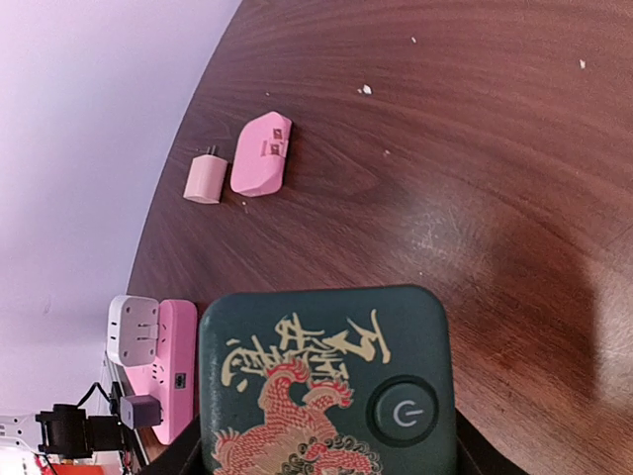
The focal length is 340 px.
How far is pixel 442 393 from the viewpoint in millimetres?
61

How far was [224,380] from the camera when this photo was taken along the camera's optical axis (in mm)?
62

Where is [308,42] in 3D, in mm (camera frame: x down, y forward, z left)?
(-179, 276, 12)

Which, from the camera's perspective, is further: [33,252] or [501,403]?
[33,252]

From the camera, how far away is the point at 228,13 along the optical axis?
480 mm

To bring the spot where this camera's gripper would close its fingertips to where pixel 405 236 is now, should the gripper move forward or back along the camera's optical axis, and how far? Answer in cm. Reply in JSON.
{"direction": "forward", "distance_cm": 8.1}

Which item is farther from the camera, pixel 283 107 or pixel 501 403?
pixel 283 107

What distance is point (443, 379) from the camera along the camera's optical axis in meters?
0.063

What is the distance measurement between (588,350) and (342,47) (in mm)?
259

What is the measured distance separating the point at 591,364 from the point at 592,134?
9.9cm

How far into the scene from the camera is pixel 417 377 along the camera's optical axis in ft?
0.205

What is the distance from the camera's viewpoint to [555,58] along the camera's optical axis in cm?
12.6

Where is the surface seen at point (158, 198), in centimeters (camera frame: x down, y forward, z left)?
(-5.7, 47.0, 24.8)

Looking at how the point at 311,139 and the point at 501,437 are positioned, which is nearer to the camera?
the point at 501,437

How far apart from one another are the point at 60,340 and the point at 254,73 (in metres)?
0.589

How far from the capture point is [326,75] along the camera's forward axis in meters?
0.246

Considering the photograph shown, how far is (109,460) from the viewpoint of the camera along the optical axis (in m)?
0.526

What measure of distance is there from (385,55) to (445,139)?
0.086m

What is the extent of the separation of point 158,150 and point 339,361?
51.3 centimetres

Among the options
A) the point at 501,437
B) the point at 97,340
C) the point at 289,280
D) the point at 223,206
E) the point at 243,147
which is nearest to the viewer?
the point at 501,437

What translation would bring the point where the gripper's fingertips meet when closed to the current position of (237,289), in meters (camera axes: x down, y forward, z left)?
(-0.010, 0.178, 0.071)

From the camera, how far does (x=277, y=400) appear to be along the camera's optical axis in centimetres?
6.1

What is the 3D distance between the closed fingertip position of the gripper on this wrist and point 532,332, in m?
0.093

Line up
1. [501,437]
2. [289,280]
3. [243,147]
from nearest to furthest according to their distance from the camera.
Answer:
[501,437] → [289,280] → [243,147]

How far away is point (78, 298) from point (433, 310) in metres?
0.623

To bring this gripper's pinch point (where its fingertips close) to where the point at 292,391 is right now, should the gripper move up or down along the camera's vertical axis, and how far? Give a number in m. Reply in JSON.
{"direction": "up", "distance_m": 0.024}

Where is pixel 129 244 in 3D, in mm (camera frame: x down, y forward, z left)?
(16, 511, 329)
